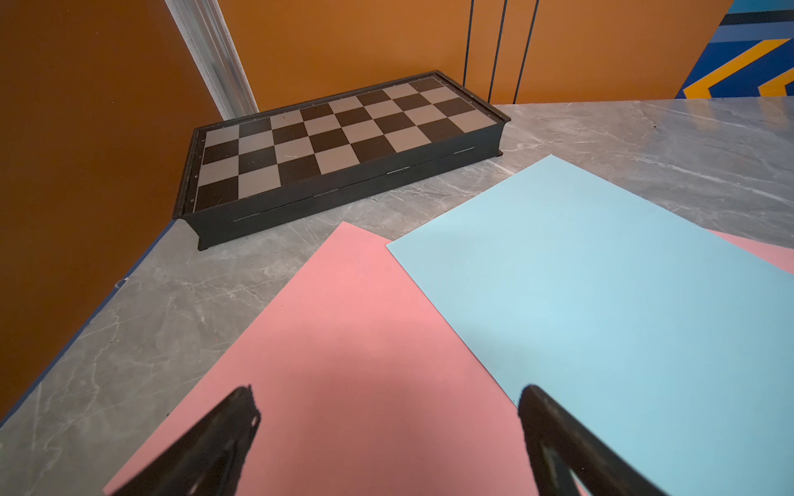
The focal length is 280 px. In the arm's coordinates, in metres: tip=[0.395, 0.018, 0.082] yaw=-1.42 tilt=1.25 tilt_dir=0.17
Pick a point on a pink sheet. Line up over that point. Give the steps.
Pink sheet: at (343, 343)
Where the gripper would land: (397, 445)
Gap right in the picture ≈ -0.032 m
Gap up in the picture ≈ 0.052 m
Picture right, in the arm's axes = (cos(yaw), sin(yaw)) = (cos(-1.42), sin(-1.42)) = (0.150, -0.989)
Picture up, in the arm's axes = (-sin(yaw), cos(yaw)) = (0.989, 0.150)
Move = gap right · picture right + gap up · picture up = -0.032 · (0.150, -0.989) + 0.052 · (0.989, 0.150) = (0.047, 0.039) m
New position = tip + move = (0.395, 0.018) + (0.047, 0.039) = (0.442, 0.057) m
Length of the move = √(0.047² + 0.039²) = 0.061 m
Lined up before moving (within 0.02 m)? 0.061 ≥ 0.02, so no
